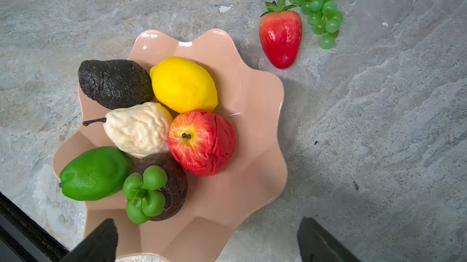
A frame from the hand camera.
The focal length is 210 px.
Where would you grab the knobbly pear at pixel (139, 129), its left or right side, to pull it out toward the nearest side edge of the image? left
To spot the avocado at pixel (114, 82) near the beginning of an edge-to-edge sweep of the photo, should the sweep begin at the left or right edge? left
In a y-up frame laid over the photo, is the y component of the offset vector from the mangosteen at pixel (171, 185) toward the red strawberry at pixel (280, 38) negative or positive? positive
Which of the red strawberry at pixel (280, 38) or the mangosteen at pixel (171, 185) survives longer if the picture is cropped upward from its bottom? the red strawberry
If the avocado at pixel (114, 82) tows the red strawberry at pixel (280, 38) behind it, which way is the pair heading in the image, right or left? left
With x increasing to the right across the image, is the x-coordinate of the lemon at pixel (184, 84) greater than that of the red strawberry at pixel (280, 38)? no
